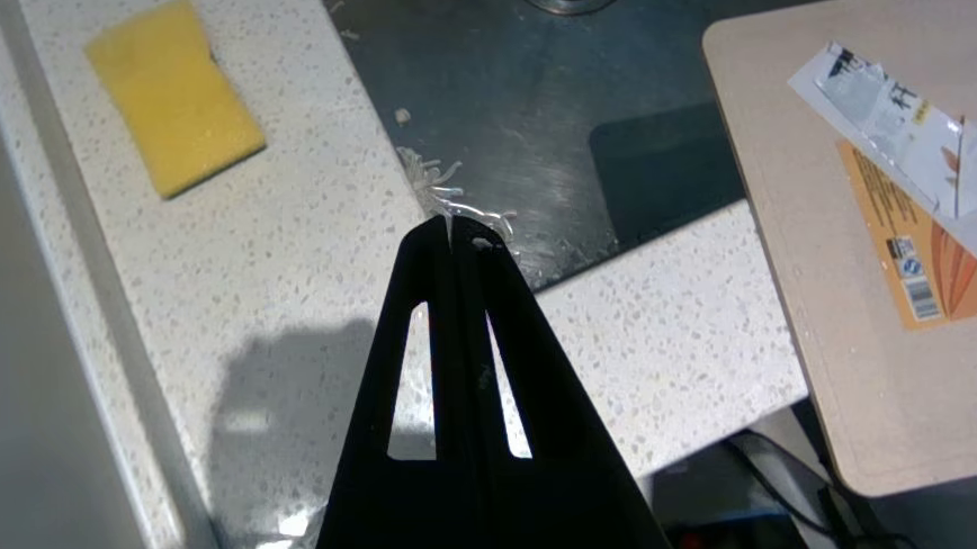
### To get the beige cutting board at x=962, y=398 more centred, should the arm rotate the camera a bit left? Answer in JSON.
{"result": "no"}

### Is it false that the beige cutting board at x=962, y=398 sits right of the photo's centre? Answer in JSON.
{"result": "no"}

